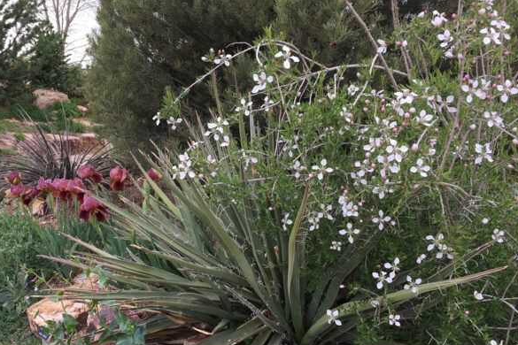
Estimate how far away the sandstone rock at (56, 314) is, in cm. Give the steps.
Endpoints: (28, 323), (87, 304)
Real size ≈ 38.3 cm
Size in the image = √((87 - 28)² + (323 - 304)²) = 62 px
Focal length ≈ 440 px
Distance = focal length × real size / size in the image = 440 × 38.3 / 62 = 271.8 cm
